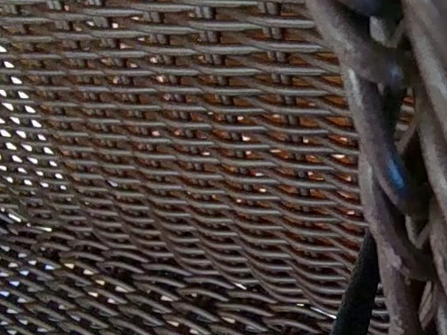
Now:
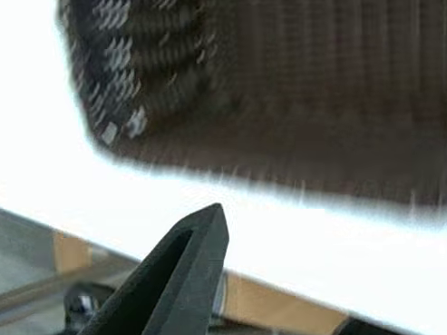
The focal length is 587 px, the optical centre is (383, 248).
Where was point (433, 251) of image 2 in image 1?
out of view
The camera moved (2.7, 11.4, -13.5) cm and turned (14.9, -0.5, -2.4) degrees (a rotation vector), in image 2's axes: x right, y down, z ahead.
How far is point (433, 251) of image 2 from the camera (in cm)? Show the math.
In image 1: out of view, so can't triangulate
Depth ≈ 48.3 cm
